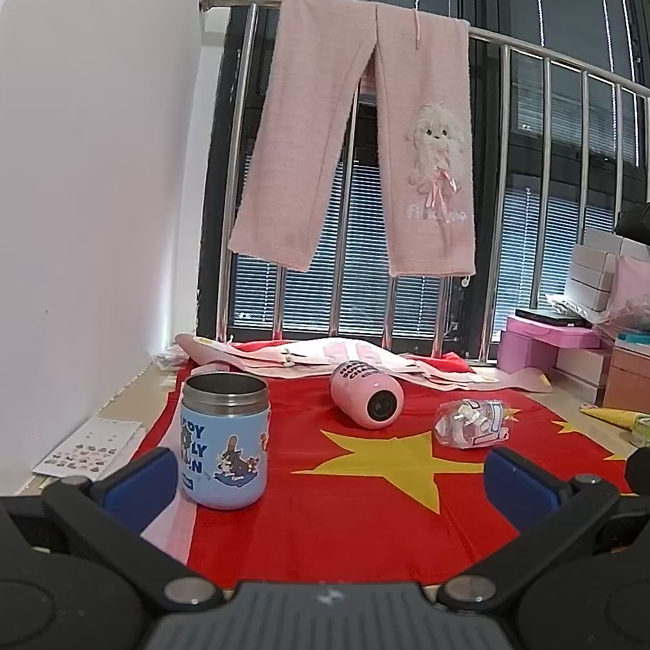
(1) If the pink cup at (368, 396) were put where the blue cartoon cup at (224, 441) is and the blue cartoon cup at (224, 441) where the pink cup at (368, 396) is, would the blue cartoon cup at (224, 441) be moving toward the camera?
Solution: No
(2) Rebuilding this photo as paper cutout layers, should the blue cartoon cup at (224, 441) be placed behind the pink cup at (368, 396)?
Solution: No
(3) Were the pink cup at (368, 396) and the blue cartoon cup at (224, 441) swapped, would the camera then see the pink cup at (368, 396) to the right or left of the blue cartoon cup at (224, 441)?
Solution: Left
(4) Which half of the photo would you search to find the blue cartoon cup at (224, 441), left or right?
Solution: Left
